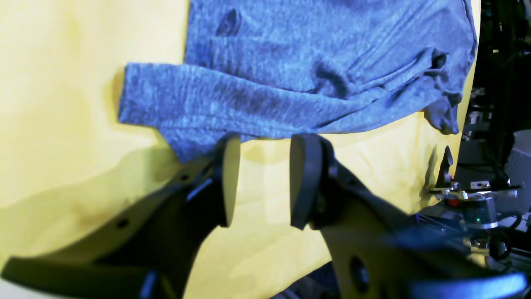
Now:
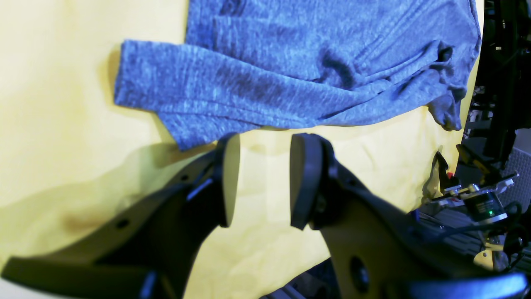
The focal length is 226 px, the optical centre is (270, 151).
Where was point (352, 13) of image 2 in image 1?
[345, 26]
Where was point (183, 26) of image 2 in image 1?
[182, 45]
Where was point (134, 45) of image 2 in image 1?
[136, 68]
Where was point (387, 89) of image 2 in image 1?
[381, 97]
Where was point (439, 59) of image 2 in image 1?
[433, 66]
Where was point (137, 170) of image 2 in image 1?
[139, 182]
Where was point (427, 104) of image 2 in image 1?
[423, 110]
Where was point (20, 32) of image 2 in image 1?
[31, 58]
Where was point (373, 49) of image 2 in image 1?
[366, 59]
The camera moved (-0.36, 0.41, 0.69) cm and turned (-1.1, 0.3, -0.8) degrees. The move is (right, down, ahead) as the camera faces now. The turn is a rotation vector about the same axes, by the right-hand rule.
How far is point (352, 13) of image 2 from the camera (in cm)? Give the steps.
In image 1: (345, 26)
Lens distortion: small
Corrected for the turn = (345, 26) rotated by (1.1, -0.3, 0.8) degrees = (346, 22)
Shift in y = 22 - 13 = 9 px, too small to triangulate
Estimated depth: about 21.9 cm
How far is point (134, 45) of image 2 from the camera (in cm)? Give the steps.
In image 1: (136, 68)
Lens distortion: small
Corrected for the turn = (136, 68) rotated by (1.1, -0.3, 0.8) degrees = (135, 61)
Shift in y = 61 - 45 = 16 px
Pixels from centre = 61 - 151 = -90 px
Depth = (focal length * move down - pixels from centre * move ahead) / shift = (226 * 0.41 - (-90) * 0.69) / 16 = (92.66 - (-62.1)) / 16 = 154.76 / 16 = 9.7 cm
